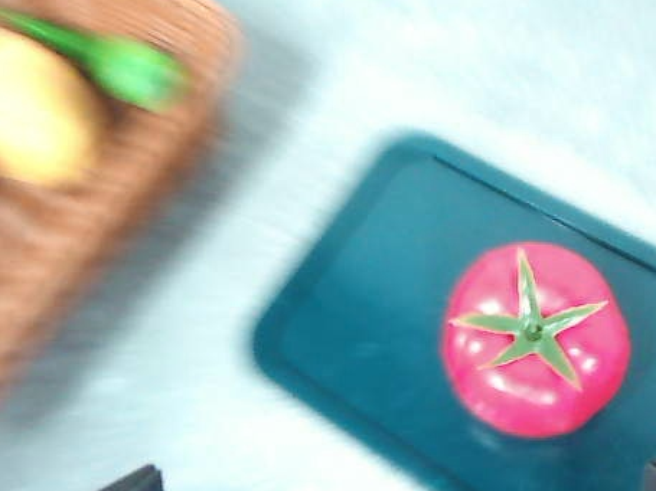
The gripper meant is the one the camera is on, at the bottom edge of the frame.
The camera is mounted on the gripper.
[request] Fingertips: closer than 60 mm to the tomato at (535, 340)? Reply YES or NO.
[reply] NO.
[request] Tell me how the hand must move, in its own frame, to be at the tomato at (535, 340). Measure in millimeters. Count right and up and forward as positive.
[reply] [51, -23, 127]
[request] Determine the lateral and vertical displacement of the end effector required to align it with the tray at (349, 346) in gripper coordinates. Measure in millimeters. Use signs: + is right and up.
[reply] [-27, -56]
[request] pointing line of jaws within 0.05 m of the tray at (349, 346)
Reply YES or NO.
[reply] NO.
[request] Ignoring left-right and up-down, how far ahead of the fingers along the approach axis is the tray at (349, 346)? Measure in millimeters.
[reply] 201
